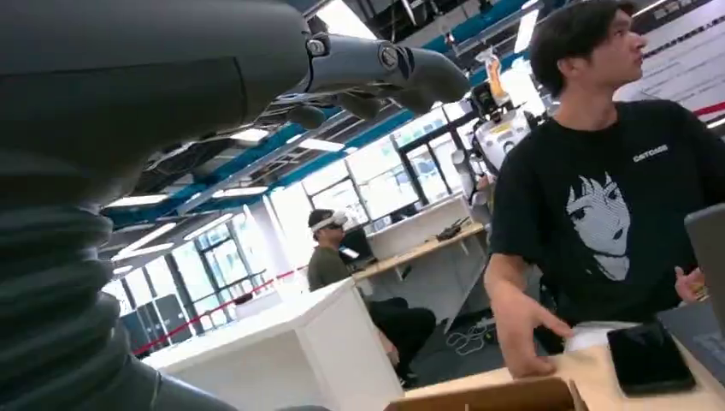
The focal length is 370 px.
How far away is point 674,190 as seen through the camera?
2.244ft

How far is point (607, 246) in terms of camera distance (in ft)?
2.359

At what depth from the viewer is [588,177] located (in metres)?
0.725

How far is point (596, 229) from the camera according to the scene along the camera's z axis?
0.723 meters

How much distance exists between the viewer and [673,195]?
684 mm
